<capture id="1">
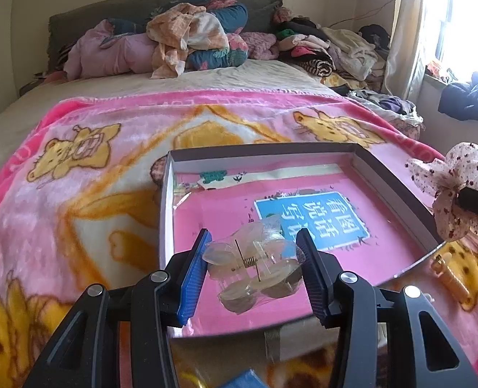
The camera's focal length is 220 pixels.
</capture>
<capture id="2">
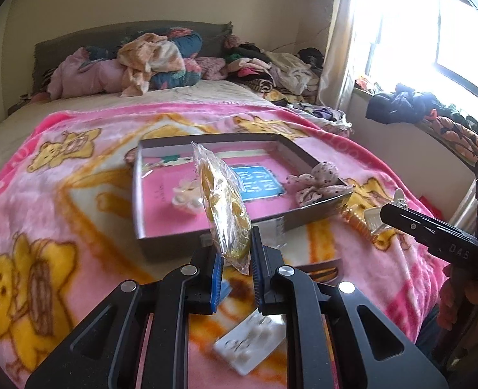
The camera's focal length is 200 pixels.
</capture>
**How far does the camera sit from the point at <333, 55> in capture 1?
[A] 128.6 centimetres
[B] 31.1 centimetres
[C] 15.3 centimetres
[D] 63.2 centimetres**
[A]

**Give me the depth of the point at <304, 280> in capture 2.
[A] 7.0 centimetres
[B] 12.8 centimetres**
[A]

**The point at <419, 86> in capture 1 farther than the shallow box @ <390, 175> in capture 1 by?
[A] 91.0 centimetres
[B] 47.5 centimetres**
[A]

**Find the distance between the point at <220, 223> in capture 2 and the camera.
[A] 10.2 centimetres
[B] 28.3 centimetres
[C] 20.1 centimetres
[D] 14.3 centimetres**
[A]

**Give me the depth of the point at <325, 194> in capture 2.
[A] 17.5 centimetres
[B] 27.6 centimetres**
[B]

